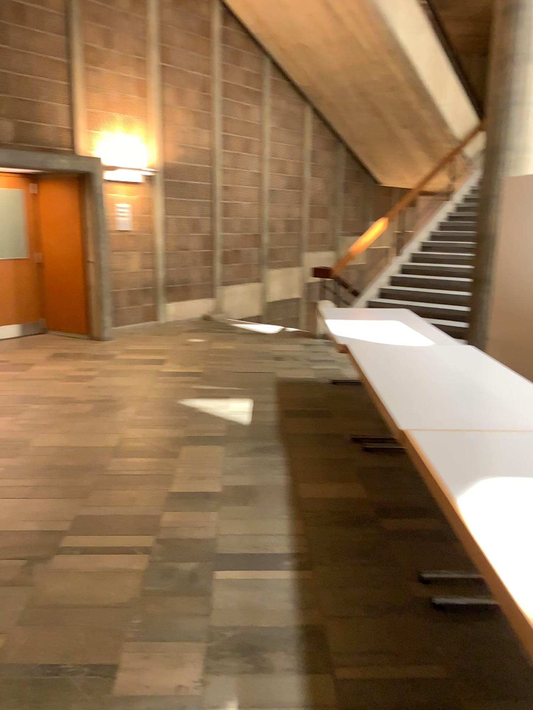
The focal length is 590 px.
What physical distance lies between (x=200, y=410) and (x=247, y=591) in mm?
2407

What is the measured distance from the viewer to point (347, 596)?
2.48 metres

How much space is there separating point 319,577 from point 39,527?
1433mm

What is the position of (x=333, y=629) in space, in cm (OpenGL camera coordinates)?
(26, -109, -228)

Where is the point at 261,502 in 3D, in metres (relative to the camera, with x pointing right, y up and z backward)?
(-0.02, -0.87, -3.30)

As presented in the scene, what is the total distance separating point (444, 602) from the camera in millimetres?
2439

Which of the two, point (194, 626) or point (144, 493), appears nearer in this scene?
point (194, 626)

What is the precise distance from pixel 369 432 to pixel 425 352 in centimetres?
88

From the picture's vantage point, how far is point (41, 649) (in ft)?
7.04

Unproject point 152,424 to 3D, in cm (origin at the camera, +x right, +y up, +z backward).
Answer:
(-85, -59, -448)

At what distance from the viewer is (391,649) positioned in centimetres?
218

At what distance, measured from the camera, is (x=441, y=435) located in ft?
7.49

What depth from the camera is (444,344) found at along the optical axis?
4.13m

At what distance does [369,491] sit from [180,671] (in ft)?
5.53

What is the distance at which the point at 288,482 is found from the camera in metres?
3.55

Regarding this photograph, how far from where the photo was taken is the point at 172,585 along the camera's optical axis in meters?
2.53

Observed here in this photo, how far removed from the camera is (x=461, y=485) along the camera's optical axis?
1.84 m

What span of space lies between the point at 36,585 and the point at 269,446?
1.91 m

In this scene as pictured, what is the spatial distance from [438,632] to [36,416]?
3438 millimetres
